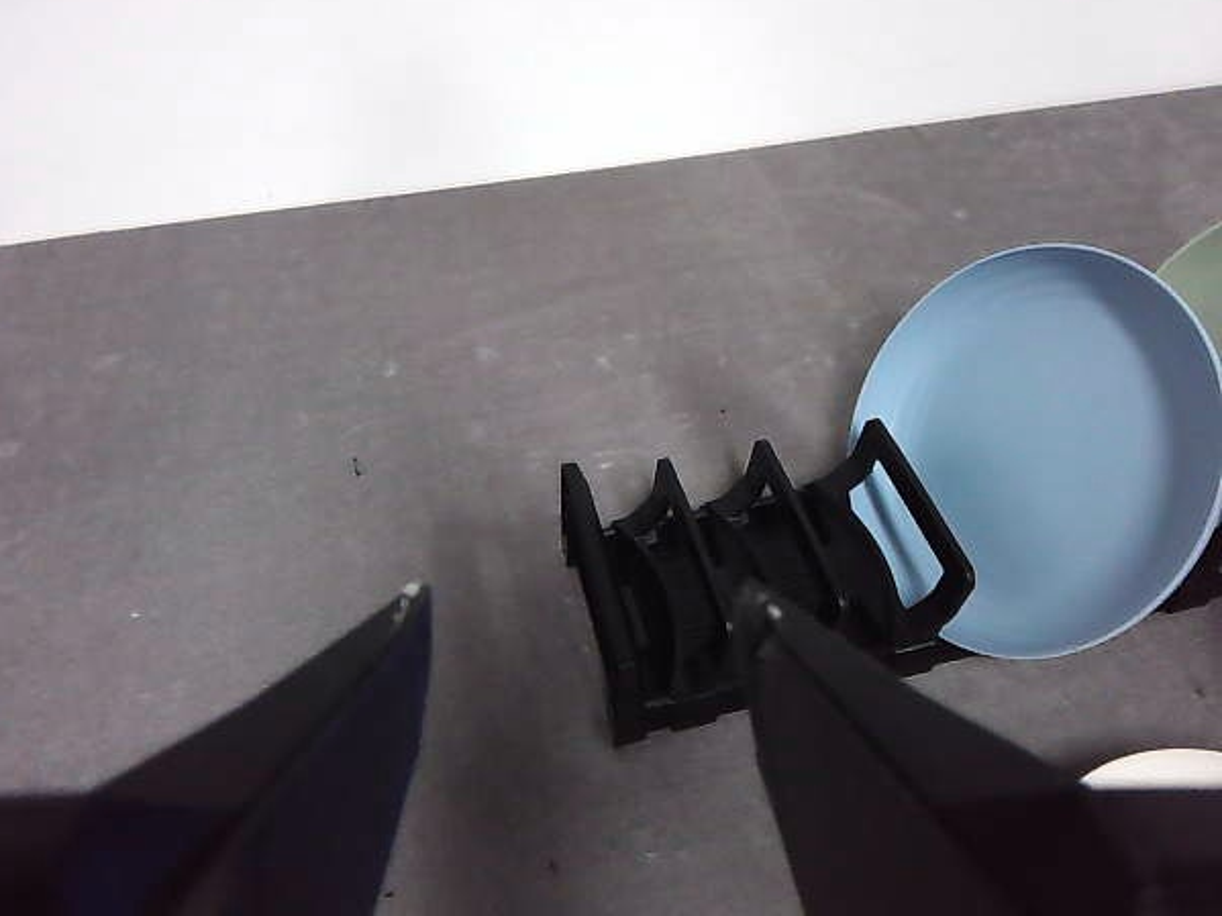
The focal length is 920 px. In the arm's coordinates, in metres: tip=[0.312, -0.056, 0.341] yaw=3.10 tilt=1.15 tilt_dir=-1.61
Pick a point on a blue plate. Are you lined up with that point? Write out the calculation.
Blue plate: at (1039, 449)
Where the gripper would land if it went straight down: below the image
Error right in the image ~ 0.228 m
Error up in the image ~ 0.249 m
Image right, in the arm's axes = (cos(yaw), sin(yaw)) = (cos(3.10), sin(3.10)) = (-0.999, 0.042)
Image up, in the arm's axes = (-sin(yaw), cos(yaw)) = (-0.042, -0.999)
Move = error right * image right + error up * image up = 0.228 * (-0.999, 0.042) + 0.249 * (-0.042, -0.999) = (-0.238, -0.239) m
Goal = tip + move = (0.312, -0.056) + (-0.238, -0.239) = (0.074, -0.295) m
Length of the move = sqrt((-0.238)**2 + (-0.239)**2) = 0.337 m
Lined up (within 0.02 m)? 0.337 >= 0.02, so no
